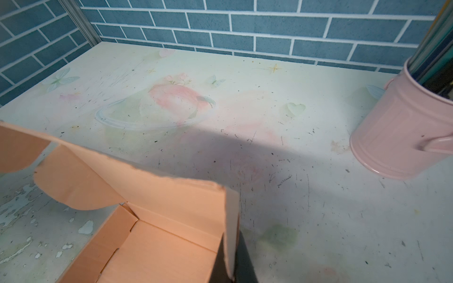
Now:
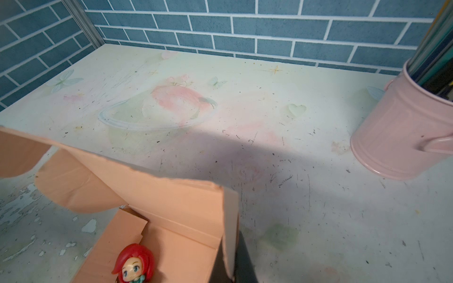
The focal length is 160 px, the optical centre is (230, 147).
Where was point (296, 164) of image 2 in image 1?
[295, 164]
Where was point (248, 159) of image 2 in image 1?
[247, 159]
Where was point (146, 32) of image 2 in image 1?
[143, 29]
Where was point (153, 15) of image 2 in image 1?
[151, 13]
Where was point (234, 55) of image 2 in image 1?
[233, 53]
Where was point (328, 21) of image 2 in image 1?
[327, 19]
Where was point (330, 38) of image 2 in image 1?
[329, 36]
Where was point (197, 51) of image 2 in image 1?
[195, 49]
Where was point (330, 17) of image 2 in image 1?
[329, 14]
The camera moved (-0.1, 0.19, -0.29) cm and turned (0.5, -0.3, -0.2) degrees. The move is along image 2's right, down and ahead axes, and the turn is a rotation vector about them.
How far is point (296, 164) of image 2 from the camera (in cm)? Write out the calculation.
In image 1: (295, 164)
Lens distortion: small
Without the rotation = (295, 164) rotated by (-0.5, 0.3, 0.2) degrees = (296, 166)
Disparity in y = 166 - 164 = 2 px, too small to triangulate
Depth ≈ 25.2 cm
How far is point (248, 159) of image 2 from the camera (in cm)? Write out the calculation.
In image 1: (247, 159)
Lens distortion: small
Without the rotation = (247, 159) rotated by (-0.5, 0.3, 0.2) degrees = (248, 160)
Disparity in y = 160 - 159 = 1 px, too small to triangulate
Depth ≈ 26.6 cm
